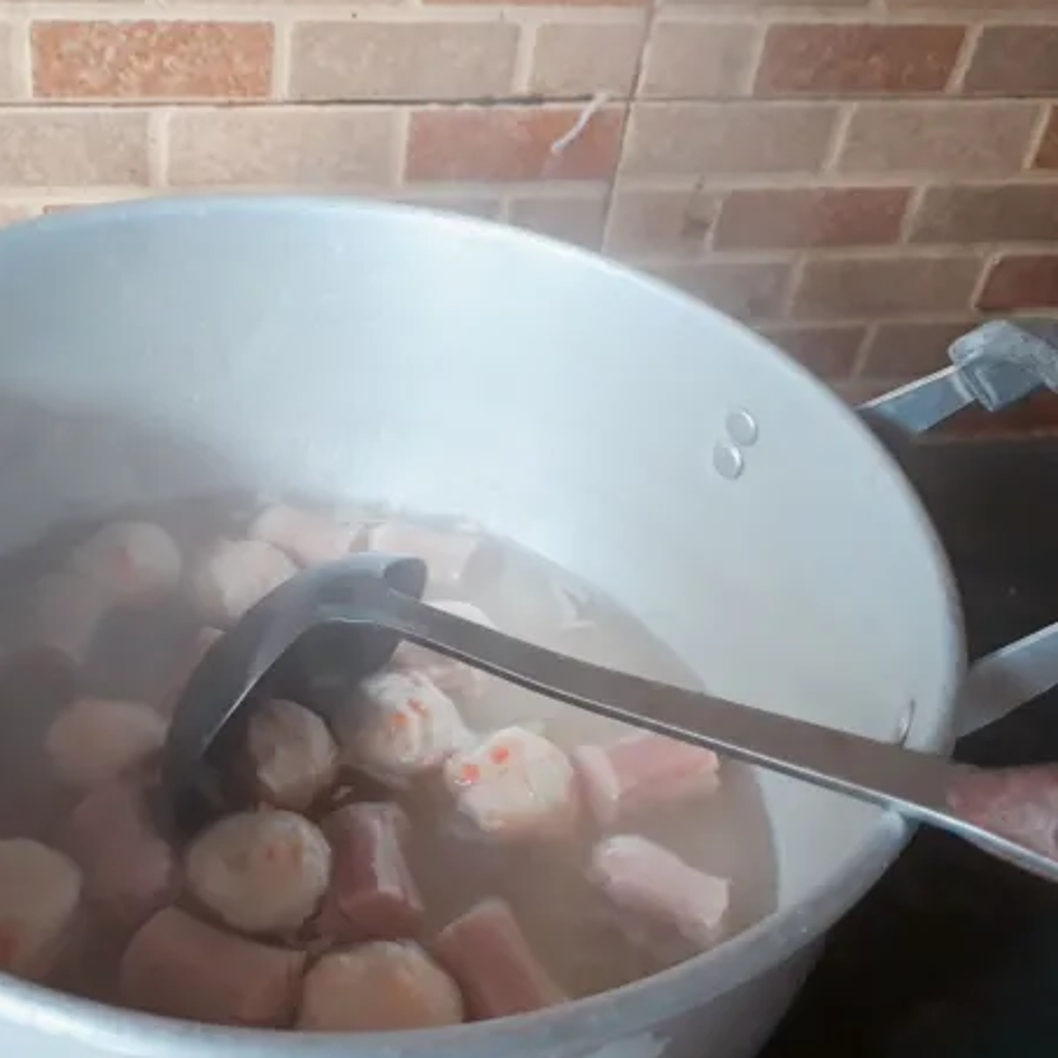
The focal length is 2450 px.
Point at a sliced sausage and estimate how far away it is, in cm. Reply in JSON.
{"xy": [208, 975], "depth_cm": 58.2}
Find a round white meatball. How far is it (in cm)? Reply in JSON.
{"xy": [378, 991], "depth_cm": 57.0}
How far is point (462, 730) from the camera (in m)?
0.668
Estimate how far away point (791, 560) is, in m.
0.654
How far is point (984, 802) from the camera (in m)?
0.517
